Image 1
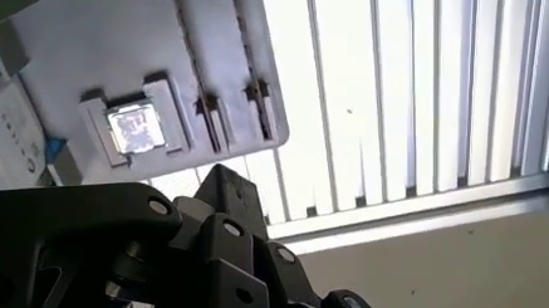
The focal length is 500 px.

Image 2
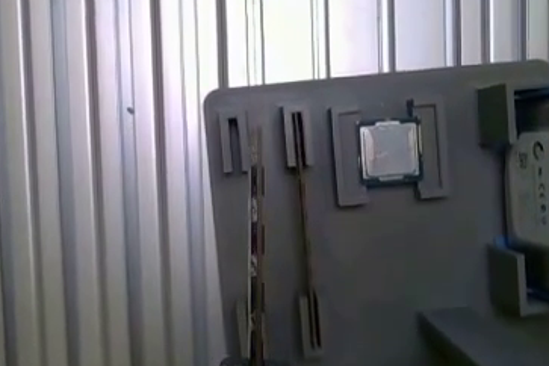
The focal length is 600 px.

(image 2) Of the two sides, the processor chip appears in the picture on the right.
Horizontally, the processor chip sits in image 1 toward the left.
